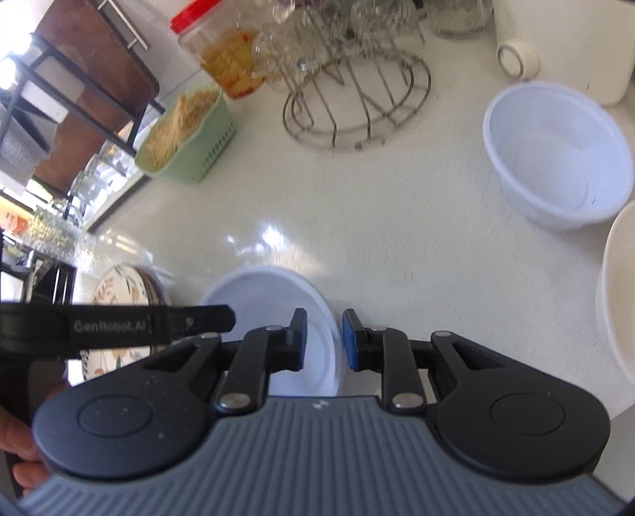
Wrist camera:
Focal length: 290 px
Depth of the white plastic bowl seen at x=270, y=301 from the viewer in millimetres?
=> 181 mm
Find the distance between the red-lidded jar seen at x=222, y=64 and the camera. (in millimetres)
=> 338 mm
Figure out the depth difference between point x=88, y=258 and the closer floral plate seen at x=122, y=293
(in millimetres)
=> 146 mm
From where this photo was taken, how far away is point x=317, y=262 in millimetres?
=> 226 mm
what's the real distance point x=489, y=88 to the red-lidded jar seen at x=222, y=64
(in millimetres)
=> 337 mm
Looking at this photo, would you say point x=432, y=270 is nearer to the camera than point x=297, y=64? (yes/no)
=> yes
